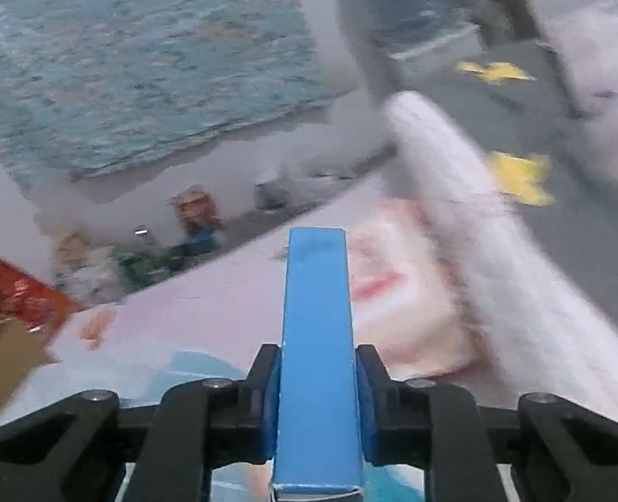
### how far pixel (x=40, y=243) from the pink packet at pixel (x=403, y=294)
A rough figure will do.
6ft

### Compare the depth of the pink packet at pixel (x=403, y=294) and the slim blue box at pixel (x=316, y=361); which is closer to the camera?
the slim blue box

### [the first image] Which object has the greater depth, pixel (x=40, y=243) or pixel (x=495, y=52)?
pixel (x=40, y=243)

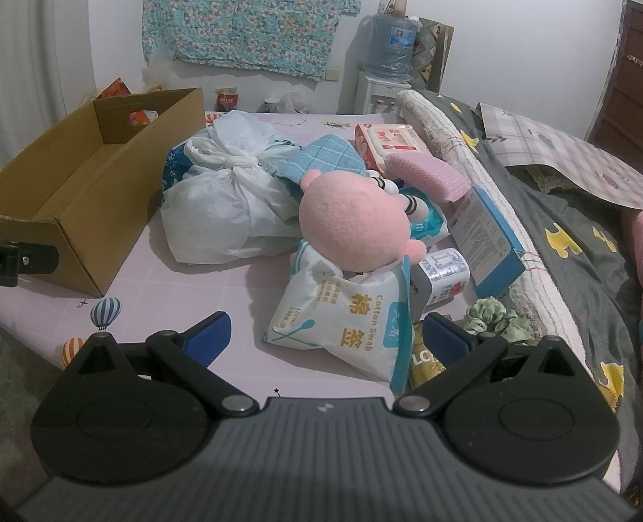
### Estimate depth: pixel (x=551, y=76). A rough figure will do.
5ft

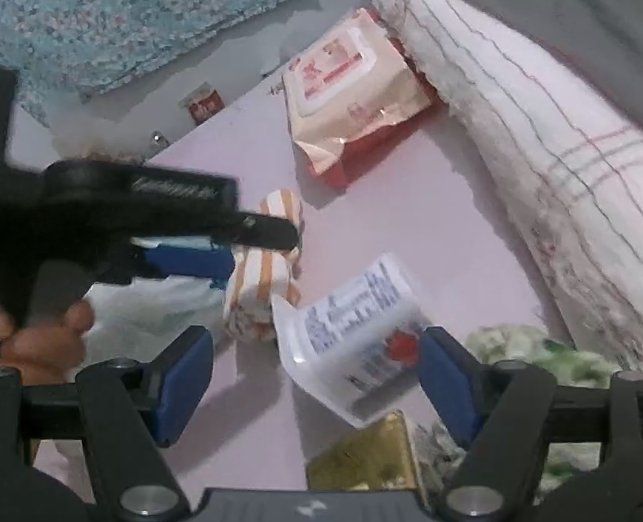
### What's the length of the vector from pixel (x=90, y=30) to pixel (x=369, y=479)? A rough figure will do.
6ft

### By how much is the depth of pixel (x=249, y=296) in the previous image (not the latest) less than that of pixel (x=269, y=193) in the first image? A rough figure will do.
5ft

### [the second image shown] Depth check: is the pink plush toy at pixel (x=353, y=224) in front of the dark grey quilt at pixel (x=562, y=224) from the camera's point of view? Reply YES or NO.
YES

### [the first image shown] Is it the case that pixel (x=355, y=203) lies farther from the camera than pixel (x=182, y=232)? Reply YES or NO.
NO

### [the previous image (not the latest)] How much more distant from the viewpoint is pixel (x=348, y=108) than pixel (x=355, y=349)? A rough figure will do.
5ft

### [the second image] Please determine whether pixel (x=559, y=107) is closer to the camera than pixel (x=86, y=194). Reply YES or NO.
NO

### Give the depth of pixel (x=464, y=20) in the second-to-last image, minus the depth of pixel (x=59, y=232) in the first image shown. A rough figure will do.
-2ft

